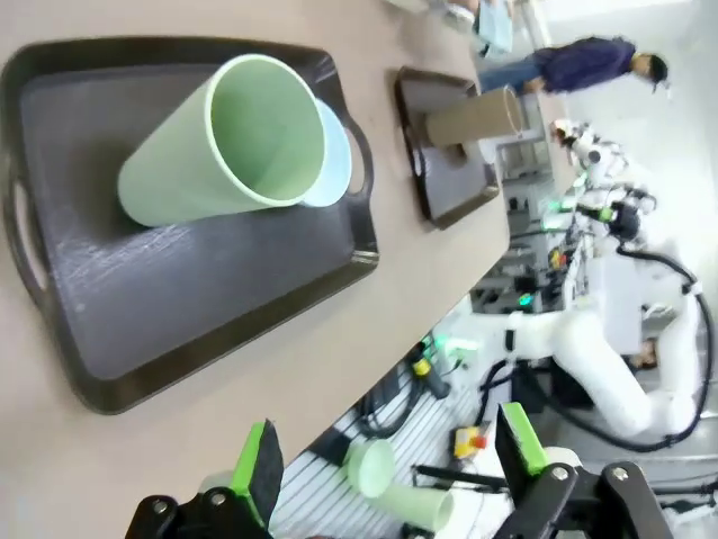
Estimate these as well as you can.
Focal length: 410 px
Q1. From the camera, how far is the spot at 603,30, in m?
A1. The depth of the spot at 603,30 is 2.793 m.

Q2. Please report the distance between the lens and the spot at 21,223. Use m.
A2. Along the camera's viewing axis, the spot at 21,223 is 0.212 m out.

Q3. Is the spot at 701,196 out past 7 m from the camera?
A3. no

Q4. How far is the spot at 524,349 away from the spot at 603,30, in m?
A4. The segment joining the spot at 524,349 and the spot at 603,30 has a length of 3.531 m.

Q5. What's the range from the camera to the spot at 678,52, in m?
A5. As far as I can tell, the spot at 678,52 is 2.554 m from the camera.

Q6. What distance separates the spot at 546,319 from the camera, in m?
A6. The camera sees the spot at 546,319 at a depth of 0.921 m.

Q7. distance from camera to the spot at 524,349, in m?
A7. The spot at 524,349 has a depth from the camera of 0.917 m.

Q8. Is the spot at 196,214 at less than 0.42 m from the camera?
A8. yes

